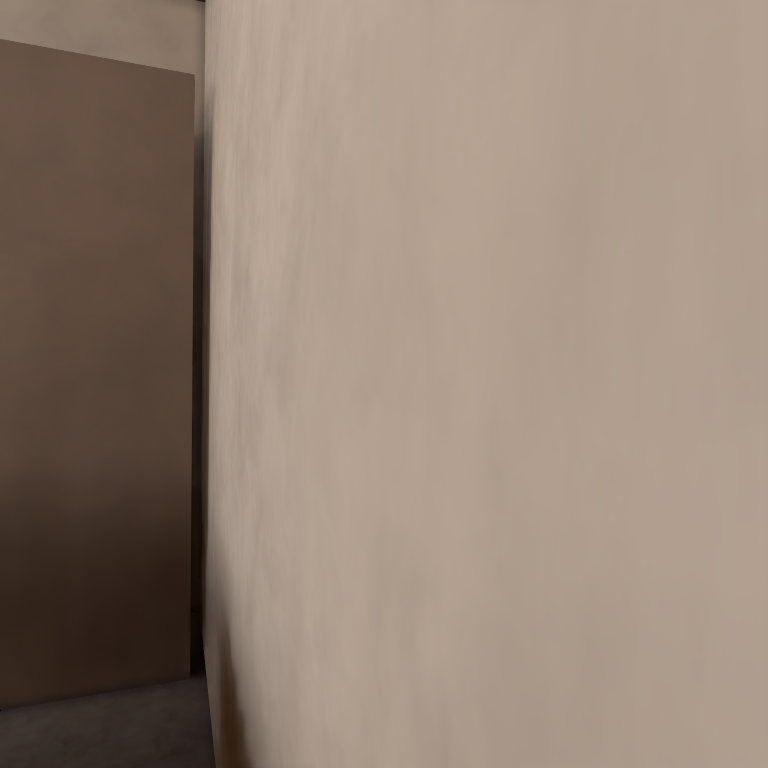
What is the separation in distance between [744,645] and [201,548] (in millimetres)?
2259

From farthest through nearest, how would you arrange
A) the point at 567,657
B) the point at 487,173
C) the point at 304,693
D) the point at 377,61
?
the point at 304,693, the point at 377,61, the point at 487,173, the point at 567,657

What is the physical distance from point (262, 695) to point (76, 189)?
1444 mm

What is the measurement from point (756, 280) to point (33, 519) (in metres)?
1.898

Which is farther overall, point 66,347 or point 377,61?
point 66,347

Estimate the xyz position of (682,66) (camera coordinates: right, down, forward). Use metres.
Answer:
(0.070, -0.075, 0.135)

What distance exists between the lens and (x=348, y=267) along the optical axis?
1.271ft

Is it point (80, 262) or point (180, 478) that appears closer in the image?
point (80, 262)

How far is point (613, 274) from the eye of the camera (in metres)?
0.155

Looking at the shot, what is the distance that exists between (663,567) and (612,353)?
5.6 centimetres

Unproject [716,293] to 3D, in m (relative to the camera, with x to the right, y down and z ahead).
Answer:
(0.073, -0.020, 0.126)

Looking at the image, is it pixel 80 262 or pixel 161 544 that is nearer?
pixel 80 262

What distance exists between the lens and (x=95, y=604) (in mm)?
1709

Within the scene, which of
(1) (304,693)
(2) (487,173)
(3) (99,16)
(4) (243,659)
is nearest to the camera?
(2) (487,173)

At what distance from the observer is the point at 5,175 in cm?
152.5

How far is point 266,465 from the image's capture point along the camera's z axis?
0.714m

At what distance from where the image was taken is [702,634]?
0.423 ft

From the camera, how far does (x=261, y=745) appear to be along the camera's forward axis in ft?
2.439

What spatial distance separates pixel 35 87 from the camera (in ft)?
5.015

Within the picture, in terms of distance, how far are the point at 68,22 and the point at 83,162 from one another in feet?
2.370

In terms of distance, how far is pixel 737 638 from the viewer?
4.77 inches

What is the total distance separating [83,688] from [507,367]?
201.1 cm

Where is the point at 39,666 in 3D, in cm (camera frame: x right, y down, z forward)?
(-100.6, 82.5, 167.2)
